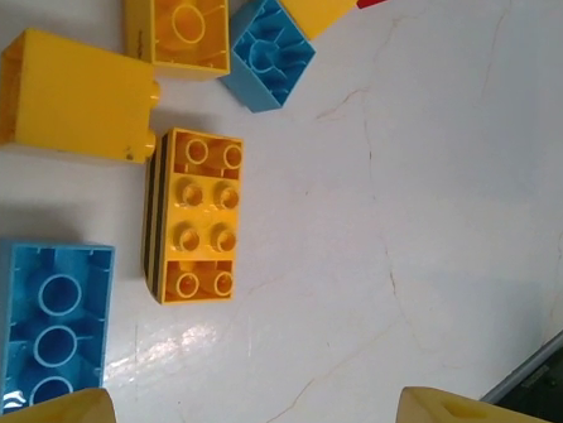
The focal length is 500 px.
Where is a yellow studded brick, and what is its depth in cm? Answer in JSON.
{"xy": [197, 217], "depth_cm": 18.4}
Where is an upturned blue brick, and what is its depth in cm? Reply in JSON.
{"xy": [51, 328], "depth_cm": 15.2}
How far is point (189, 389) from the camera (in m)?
0.210
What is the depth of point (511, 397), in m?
0.397
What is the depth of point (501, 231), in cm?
36.7
